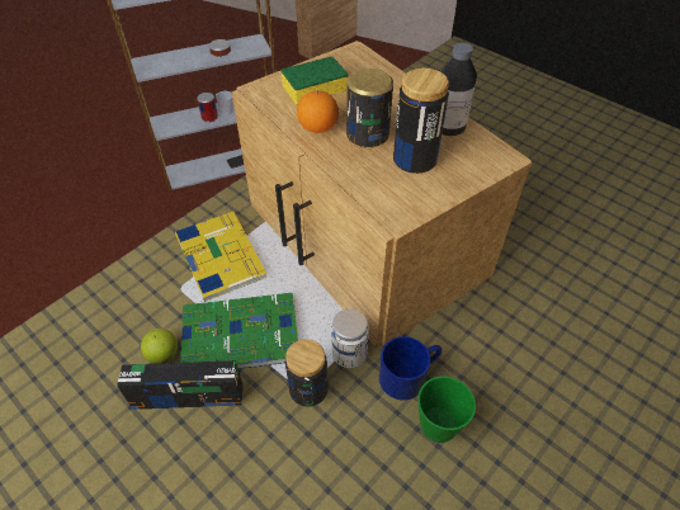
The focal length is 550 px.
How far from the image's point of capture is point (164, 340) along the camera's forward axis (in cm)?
98.6

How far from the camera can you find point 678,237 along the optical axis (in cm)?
121.9

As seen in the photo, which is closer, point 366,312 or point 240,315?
point 366,312

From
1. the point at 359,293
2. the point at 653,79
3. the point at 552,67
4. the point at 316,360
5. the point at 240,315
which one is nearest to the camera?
the point at 316,360

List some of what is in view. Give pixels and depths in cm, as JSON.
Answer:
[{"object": "jar", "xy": [349, 338], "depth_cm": 93.2}, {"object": "sponge", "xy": [315, 78], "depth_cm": 101.2}, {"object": "mug", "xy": [405, 364], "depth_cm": 101.4}]

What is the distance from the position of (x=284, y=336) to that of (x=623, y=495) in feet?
2.027

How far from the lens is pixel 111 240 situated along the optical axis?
7.908 ft

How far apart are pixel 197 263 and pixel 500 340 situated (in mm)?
631

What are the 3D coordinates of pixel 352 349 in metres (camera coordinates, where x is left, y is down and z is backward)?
(-0.021, 0.164, -0.956)

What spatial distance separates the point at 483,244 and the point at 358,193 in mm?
288

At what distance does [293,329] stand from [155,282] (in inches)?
12.63

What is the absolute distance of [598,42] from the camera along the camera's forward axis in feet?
4.847

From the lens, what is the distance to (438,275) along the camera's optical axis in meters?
0.983

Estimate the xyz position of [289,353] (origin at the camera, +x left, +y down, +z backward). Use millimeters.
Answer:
(81, 160, -892)

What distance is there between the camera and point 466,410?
35.59 inches

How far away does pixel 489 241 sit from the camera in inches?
40.28

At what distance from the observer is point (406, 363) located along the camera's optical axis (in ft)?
3.332

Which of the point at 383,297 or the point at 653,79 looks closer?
the point at 383,297
